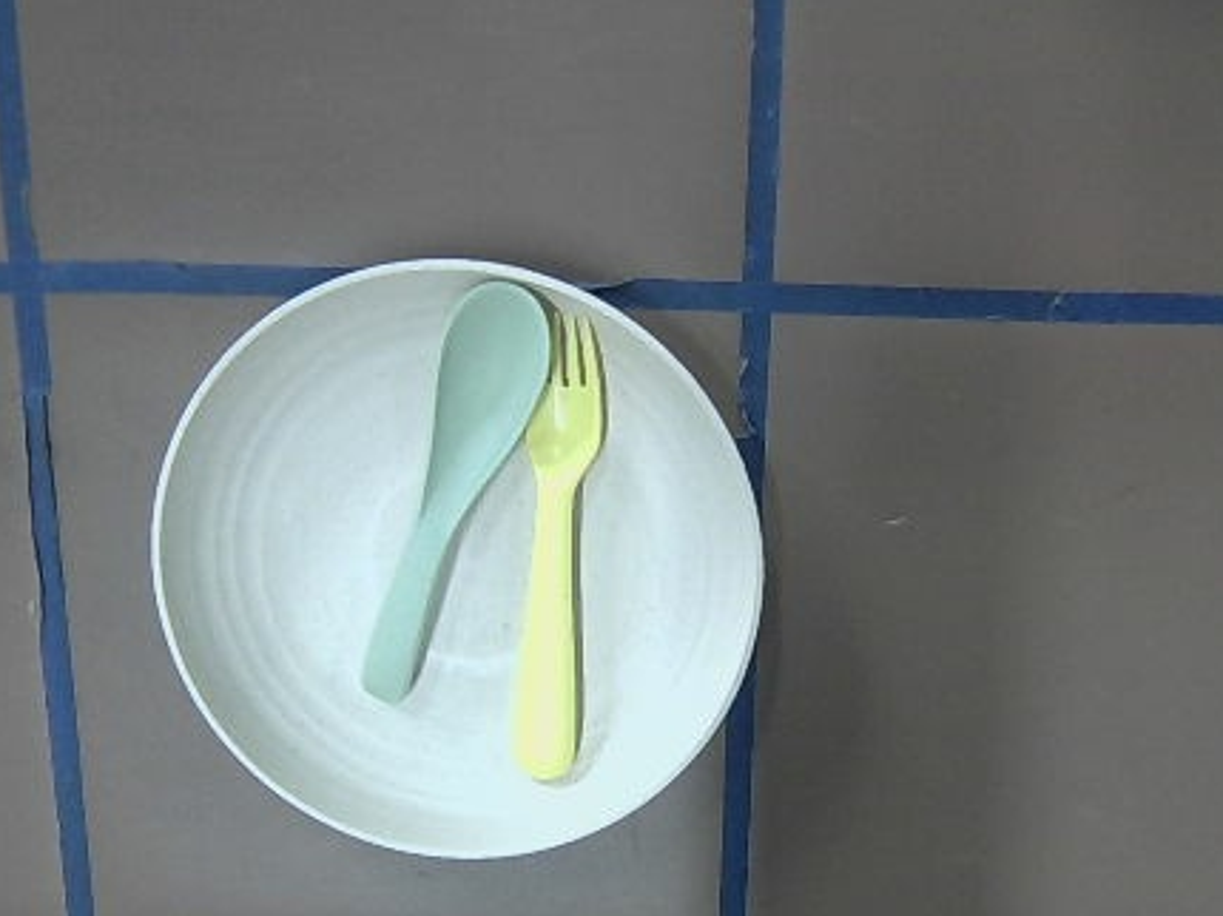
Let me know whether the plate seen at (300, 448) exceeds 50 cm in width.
no

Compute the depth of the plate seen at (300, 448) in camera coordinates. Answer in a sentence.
The depth at the plate seen at (300, 448) is 44.7 cm.

